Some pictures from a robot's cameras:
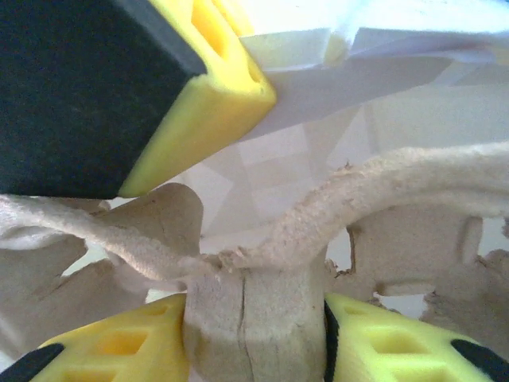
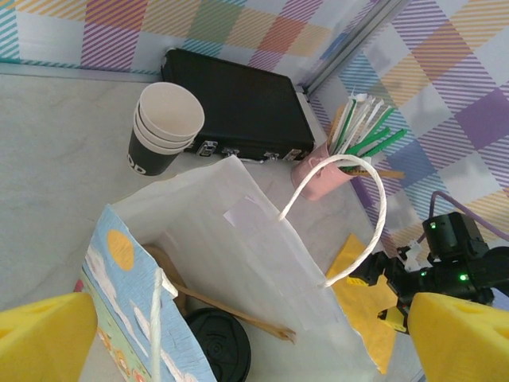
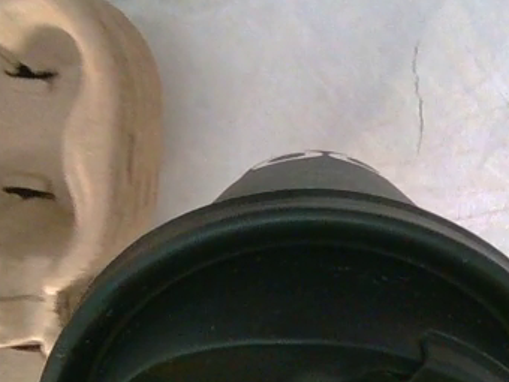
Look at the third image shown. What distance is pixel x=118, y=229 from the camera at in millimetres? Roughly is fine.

200

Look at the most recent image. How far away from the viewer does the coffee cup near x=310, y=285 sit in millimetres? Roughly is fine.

73

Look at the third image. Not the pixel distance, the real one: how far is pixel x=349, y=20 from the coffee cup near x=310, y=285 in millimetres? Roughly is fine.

195

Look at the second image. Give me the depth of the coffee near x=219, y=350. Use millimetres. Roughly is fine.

308

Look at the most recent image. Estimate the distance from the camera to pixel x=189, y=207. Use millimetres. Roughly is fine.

269

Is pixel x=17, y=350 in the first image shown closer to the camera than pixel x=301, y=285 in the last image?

No.

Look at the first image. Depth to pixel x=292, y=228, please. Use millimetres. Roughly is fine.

68

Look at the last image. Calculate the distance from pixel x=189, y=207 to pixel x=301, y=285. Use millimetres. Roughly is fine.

199

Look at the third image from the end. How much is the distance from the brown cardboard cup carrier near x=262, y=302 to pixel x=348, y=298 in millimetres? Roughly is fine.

27

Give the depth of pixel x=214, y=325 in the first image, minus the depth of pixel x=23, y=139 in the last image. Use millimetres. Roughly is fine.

-167

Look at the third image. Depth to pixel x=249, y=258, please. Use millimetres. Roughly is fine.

80

